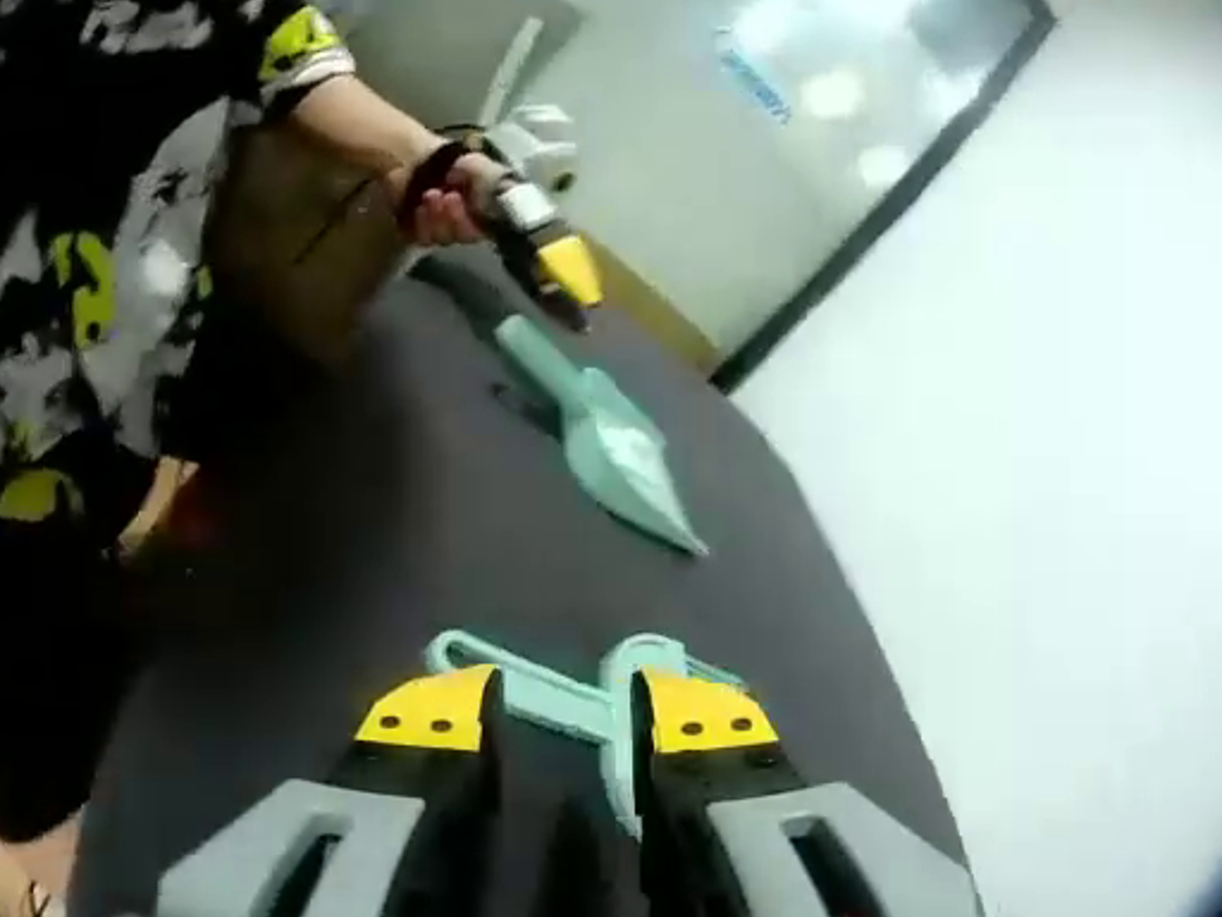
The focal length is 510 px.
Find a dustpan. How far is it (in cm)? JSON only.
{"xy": [612, 447], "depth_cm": 34.3}
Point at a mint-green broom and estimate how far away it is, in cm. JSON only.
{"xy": [566, 691], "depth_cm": 17.7}
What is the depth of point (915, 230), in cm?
84.9
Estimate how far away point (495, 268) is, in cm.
55.1
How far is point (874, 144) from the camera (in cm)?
85.3
